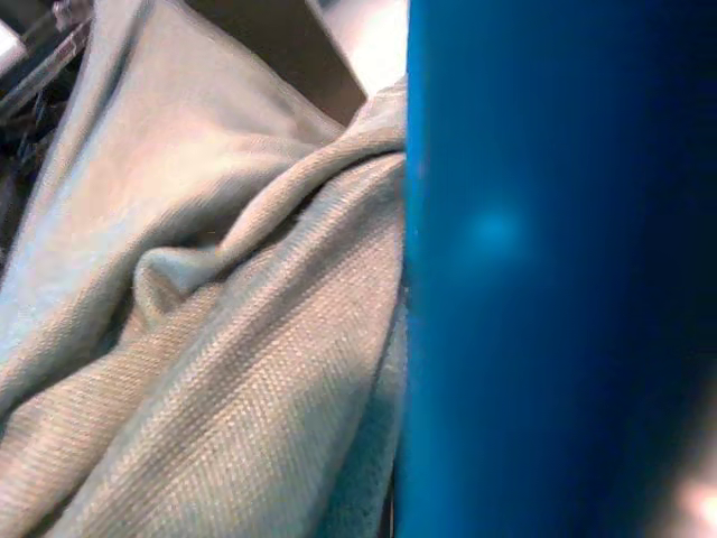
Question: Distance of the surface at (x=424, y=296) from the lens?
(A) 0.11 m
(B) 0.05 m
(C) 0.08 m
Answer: (C) 0.08 m

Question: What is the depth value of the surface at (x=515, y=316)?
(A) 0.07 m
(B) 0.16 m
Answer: (A) 0.07 m

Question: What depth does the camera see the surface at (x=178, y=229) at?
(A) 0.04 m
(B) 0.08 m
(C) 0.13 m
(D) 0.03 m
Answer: (B) 0.08 m

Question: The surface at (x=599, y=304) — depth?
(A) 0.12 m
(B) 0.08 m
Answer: (B) 0.08 m

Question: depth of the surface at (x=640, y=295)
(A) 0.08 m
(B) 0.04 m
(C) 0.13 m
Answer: (A) 0.08 m

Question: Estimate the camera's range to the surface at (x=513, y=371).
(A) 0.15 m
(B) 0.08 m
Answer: (B) 0.08 m

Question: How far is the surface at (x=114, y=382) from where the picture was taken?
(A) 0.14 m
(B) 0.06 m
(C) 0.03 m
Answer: (B) 0.06 m

